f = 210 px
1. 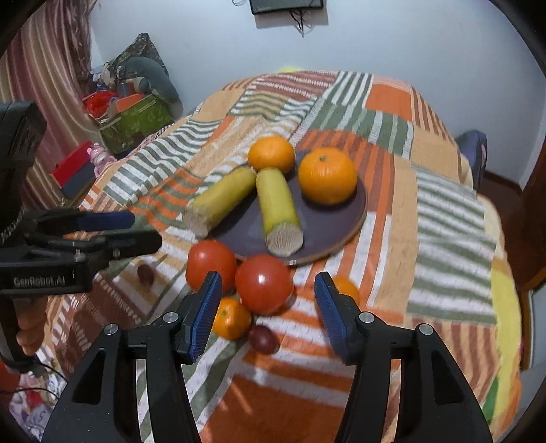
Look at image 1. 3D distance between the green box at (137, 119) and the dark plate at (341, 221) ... 60.6 inches
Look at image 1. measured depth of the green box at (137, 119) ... 44.5 inches
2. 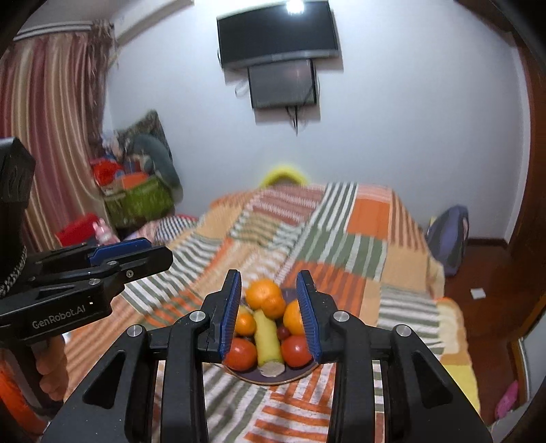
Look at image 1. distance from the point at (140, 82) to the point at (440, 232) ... 69.0 inches
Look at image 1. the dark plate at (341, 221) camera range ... 8.4 inches
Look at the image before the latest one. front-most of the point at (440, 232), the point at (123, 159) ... The point at (440, 232)
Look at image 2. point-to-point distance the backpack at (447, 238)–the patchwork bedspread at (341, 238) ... 41.8 inches
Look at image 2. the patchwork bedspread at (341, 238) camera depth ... 19.9 inches
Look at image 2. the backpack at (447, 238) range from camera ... 38.1 inches
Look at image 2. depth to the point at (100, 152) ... 57.9 inches
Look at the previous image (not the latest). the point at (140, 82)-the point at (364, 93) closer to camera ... The point at (364, 93)
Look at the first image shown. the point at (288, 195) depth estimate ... 8.8 inches
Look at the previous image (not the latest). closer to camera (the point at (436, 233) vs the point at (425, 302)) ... The point at (425, 302)
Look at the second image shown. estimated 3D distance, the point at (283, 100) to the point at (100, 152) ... 68.5 inches
